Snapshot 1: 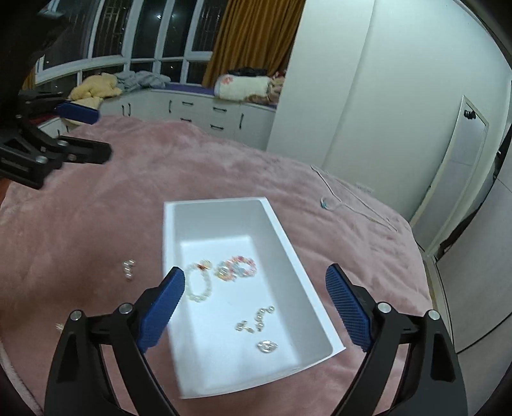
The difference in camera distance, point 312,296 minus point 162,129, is -396 millimeters.
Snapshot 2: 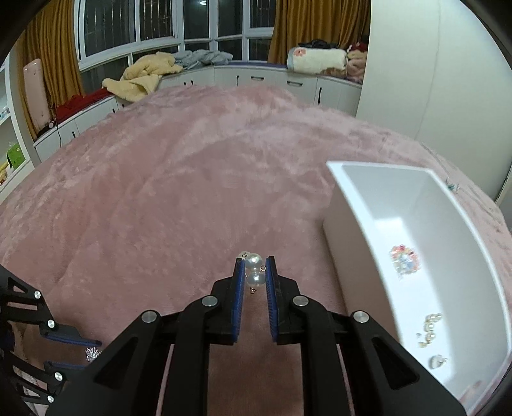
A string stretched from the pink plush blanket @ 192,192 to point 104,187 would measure 162 millimeters.
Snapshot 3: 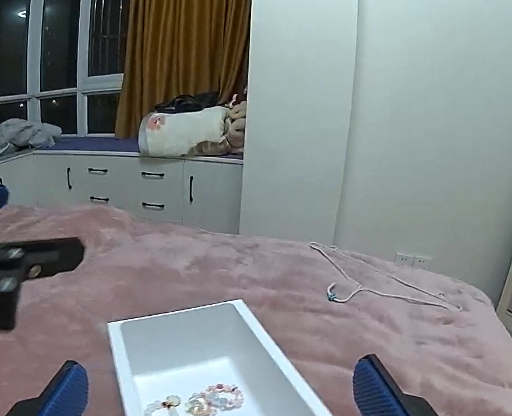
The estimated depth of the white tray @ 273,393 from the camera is 373 millimeters.
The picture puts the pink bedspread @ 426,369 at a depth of 472 millimeters.
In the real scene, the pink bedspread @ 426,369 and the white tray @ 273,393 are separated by 270 millimeters, point to point.
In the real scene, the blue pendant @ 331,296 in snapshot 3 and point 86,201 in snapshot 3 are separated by 1739 millimeters, point to point.
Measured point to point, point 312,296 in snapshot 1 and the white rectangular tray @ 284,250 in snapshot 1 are 81 millimeters apart.
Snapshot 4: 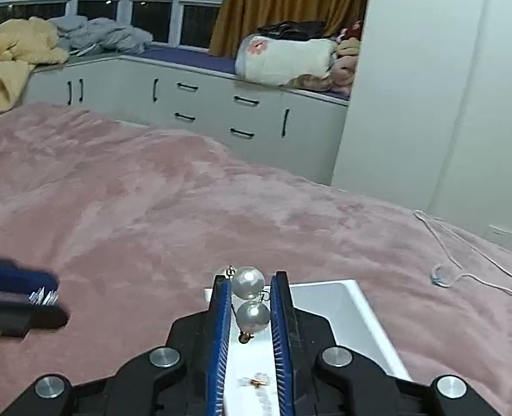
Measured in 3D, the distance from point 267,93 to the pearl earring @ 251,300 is 1693 millimeters.
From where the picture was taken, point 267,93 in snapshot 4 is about 1718 millimeters away.
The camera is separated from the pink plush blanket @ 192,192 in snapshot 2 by 261 millimeters.
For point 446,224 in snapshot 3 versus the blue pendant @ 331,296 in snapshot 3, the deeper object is point 446,224 in snapshot 3.
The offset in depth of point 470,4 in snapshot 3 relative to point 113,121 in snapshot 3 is -1409 millimeters.
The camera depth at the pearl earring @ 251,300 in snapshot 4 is 126 millimeters.
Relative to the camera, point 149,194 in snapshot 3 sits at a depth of 1861 millimeters.
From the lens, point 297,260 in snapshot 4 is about 620 millimeters away.
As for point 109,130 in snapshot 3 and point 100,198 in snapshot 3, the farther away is point 109,130 in snapshot 3.
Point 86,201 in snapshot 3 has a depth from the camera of 1947 millimeters.
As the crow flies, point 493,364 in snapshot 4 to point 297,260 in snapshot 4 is 365 millimeters.
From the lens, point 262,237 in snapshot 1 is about 360 millimeters away.
